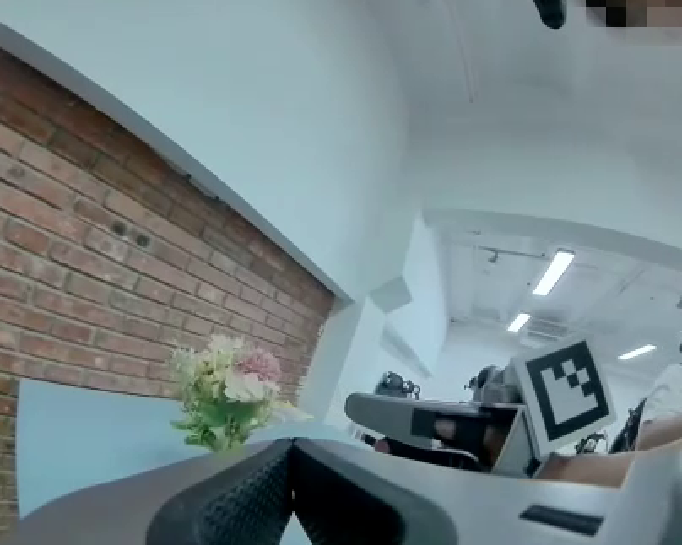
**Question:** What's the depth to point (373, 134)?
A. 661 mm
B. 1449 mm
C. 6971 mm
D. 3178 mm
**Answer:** B.

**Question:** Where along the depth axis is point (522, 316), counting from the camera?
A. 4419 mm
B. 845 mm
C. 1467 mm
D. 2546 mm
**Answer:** A.

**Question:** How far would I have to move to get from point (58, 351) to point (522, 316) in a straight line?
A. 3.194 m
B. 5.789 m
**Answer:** B.

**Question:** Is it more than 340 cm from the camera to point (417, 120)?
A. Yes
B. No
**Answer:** B.

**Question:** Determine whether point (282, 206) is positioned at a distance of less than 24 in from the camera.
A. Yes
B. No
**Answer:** B.

